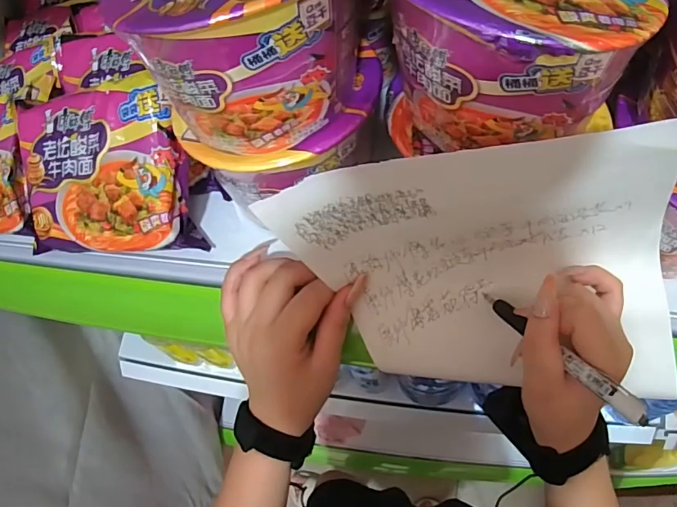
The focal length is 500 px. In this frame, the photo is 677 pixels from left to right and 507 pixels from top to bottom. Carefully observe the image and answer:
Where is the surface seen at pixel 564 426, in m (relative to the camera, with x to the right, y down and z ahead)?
(0.135, 0.105, 0.269)

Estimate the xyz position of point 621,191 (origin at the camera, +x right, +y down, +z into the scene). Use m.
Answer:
(0.144, -0.035, 0.228)

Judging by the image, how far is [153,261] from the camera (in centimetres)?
36.5

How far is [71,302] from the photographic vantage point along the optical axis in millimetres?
556

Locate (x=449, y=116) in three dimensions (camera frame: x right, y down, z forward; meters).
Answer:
(0.051, -0.065, 0.225)

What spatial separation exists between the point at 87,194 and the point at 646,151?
35.9 centimetres

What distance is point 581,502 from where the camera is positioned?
0.289 m

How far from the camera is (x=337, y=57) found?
23.6 centimetres

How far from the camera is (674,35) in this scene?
0.187 metres

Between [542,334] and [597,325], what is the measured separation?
0.031m

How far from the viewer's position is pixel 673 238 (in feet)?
0.858

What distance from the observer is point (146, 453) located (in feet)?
2.864

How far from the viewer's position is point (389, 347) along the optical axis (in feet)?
1.117

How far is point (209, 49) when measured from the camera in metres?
0.198
